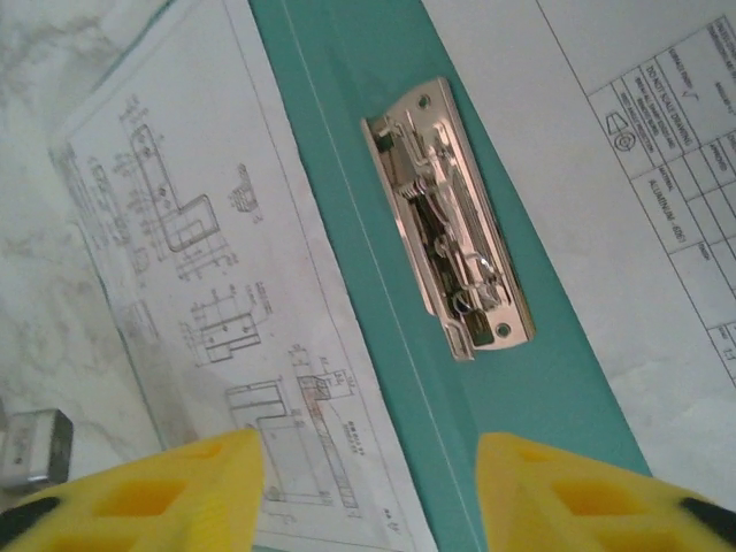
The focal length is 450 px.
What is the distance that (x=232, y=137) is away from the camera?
0.718ft

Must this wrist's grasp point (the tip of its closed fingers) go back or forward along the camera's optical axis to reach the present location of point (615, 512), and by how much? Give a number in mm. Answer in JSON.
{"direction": "back", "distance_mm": 24}

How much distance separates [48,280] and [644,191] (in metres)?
0.423

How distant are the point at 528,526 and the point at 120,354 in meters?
0.339

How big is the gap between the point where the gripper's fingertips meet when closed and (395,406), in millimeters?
110

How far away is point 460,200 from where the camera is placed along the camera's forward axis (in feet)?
0.529

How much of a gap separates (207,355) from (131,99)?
0.508 feet

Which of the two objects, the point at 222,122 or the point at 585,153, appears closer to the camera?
the point at 585,153

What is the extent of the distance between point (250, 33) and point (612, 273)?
17.8 centimetres

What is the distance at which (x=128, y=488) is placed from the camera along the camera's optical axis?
70mm

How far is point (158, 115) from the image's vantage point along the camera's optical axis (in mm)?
247

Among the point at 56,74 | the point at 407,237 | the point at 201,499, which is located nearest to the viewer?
the point at 201,499

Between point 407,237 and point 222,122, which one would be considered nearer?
point 407,237

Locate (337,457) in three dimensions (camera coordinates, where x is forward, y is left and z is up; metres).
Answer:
(0.227, 0.015, -0.089)

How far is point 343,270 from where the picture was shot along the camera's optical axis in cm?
19.9

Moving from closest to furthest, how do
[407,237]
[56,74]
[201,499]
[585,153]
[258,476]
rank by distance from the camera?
[201,499] < [258,476] < [585,153] < [407,237] < [56,74]

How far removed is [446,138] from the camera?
0.522 ft

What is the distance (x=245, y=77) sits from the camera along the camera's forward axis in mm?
206

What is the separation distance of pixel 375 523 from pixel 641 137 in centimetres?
20.2

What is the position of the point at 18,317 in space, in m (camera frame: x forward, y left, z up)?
(0.428, 0.333, -0.036)

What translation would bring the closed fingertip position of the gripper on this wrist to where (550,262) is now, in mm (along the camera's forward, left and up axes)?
(59, -61, 42)

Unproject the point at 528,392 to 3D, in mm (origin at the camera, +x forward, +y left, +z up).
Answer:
(166, -59, -41)

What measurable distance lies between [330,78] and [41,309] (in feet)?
1.187

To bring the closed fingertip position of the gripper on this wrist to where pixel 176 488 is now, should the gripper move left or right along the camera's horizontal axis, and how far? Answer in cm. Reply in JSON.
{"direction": "left", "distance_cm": 3.1}

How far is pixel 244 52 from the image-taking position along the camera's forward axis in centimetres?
20.3

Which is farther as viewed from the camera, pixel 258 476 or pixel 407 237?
pixel 407 237

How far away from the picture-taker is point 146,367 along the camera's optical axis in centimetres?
31.5
